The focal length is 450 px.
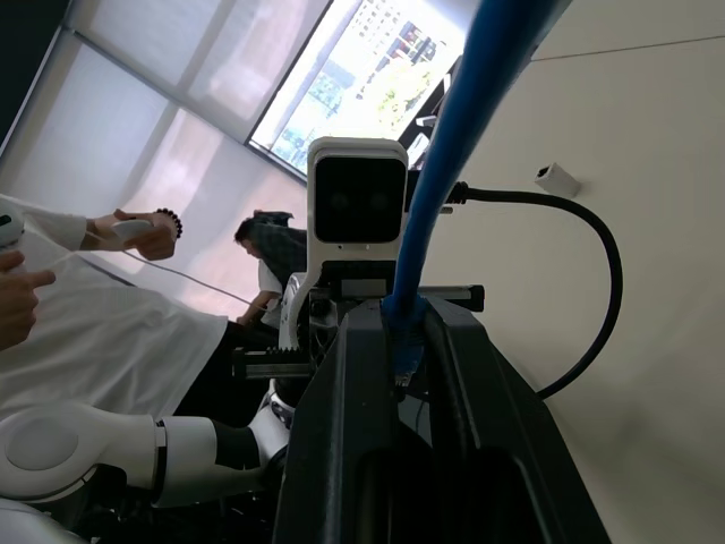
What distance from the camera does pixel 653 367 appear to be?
0.247 m

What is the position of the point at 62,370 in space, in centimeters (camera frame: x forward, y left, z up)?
(77.2, 51.3, -17.1)

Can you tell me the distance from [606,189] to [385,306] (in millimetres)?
341

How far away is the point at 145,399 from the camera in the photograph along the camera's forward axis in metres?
0.831

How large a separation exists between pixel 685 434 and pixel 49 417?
0.382 m

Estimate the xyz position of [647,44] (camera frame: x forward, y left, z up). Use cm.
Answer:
(41.3, -27.2, 21.3)

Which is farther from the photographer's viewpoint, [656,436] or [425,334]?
[656,436]

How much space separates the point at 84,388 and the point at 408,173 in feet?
2.615

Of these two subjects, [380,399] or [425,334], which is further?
[425,334]

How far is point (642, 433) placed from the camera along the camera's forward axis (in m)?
0.234

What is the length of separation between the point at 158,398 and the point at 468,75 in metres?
0.920

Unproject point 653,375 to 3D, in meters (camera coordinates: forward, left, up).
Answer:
(0.245, -0.164, -0.058)

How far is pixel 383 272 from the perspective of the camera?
0.640ft

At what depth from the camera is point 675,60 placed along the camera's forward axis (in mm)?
365

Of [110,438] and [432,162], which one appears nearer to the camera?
[432,162]

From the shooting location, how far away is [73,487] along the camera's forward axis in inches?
11.44

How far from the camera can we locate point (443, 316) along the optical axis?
0.273ft

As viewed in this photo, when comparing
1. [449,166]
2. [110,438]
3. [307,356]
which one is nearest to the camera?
[449,166]

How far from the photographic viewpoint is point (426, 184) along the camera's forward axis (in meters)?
0.067

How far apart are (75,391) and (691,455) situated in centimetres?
86.0

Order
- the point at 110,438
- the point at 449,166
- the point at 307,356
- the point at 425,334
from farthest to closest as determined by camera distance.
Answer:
the point at 110,438 > the point at 307,356 > the point at 425,334 > the point at 449,166

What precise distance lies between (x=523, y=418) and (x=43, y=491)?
0.330 m

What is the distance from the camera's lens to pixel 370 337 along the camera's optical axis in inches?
3.02
